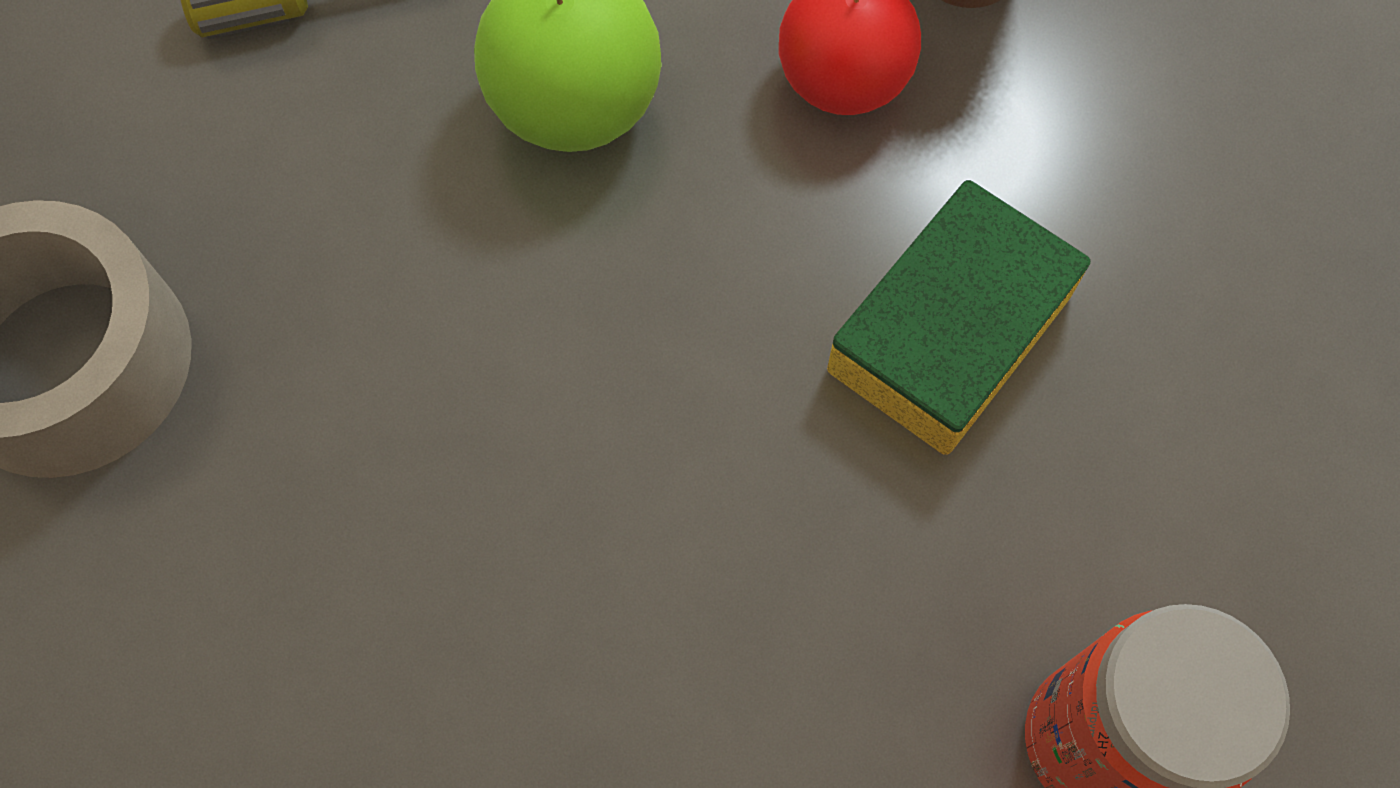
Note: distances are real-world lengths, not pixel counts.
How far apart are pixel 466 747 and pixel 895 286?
0.253m

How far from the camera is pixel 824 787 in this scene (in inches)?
20.18

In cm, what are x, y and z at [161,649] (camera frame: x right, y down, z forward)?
(-21.4, 10.2, 53.3)

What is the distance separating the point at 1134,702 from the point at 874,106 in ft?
0.976

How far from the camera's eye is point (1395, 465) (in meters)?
0.561

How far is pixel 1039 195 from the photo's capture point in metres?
0.610

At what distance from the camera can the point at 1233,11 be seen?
0.649 metres

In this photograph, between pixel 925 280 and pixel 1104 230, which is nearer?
pixel 925 280

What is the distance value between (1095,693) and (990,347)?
16.2cm

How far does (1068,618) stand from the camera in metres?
0.537

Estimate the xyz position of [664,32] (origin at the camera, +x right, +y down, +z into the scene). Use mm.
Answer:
(-17, -174, 645)

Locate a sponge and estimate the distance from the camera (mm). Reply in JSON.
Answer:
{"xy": [956, 315], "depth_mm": 551}

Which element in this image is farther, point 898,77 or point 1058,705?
point 898,77

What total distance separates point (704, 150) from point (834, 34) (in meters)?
0.082

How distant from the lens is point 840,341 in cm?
54.6

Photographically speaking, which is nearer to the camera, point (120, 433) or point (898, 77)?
point (120, 433)

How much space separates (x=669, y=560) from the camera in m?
0.546

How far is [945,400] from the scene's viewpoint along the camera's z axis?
53.6 centimetres
